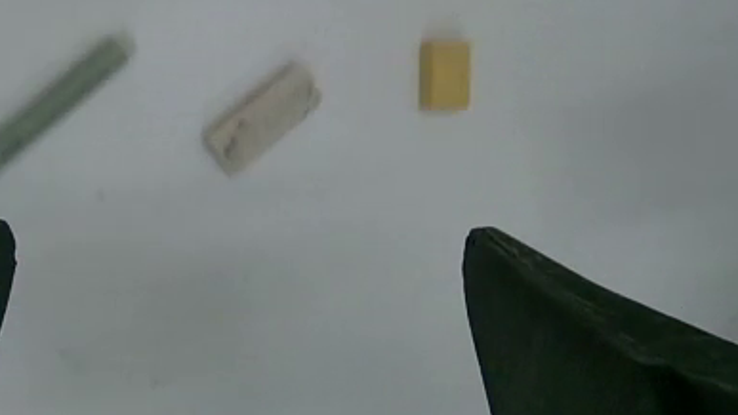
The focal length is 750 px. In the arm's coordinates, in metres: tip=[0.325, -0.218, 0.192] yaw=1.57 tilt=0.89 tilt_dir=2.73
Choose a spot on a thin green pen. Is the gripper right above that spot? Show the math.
Thin green pen: at (23, 132)
Going straight down, the gripper lands at: (59, 157)
Error right in the picture: about -0.014 m
Error up in the picture: about 0.011 m
Picture right, in the arm's axes = (cos(yaw), sin(yaw)) = (cos(1.57), sin(1.57)) = (0.001, 1.000)
Picture up, in the arm's axes = (-sin(yaw), cos(yaw)) = (-1.000, 0.001)
Move = error right * picture right + error up * picture up = -0.014 * (0.001, 1.000) + 0.011 * (-1.000, 0.001) = (-0.011, -0.014) m
Goal = tip + move = (0.325, -0.218) + (-0.011, -0.014) = (0.314, -0.232) m
Distance to move = sqrt((-0.011)^2 + (-0.014)^2) = 0.018 m
Lined up (within 0.02 m)? 0.018 < 0.02, so yes
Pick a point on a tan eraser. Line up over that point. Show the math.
Tan eraser: at (445, 75)
Going straight down, the gripper lands at: (59, 157)
Error right in the picture: about 0.185 m
Error up in the picture: about 0.036 m
Picture right, in the arm's axes = (cos(yaw), sin(yaw)) = (cos(1.57), sin(1.57)) = (0.001, 1.000)
Picture up, in the arm's axes = (-sin(yaw), cos(yaw)) = (-1.000, 0.001)
Move = error right * picture right + error up * picture up = 0.185 * (0.001, 1.000) + 0.036 * (-1.000, 0.001) = (-0.036, 0.185) m
Goal = tip + move = (0.325, -0.218) + (-0.036, 0.185) = (0.289, -0.033) m
Distance to move = sqrt((-0.036)^2 + 0.185^2) = 0.188 m
Lined up before the move (within 0.02 m)? 0.188 >= 0.02, so no
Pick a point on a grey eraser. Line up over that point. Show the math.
Grey eraser: at (264, 115)
Going straight down, the gripper lands at: (59, 157)
Error right in the picture: about 0.089 m
Error up in the picture: about 0.017 m
Picture right, in the arm's axes = (cos(yaw), sin(yaw)) = (cos(1.57), sin(1.57)) = (0.001, 1.000)
Picture up, in the arm's axes = (-sin(yaw), cos(yaw)) = (-1.000, 0.001)
Move = error right * picture right + error up * picture up = 0.089 * (0.001, 1.000) + 0.017 * (-1.000, 0.001) = (-0.017, 0.089) m
Goal = tip + move = (0.325, -0.218) + (-0.017, 0.089) = (0.308, -0.129) m
Distance to move = sqrt((-0.017)^2 + 0.089^2) = 0.091 m
Lined up before the move (within 0.02 m)? 0.091 >= 0.02, so no
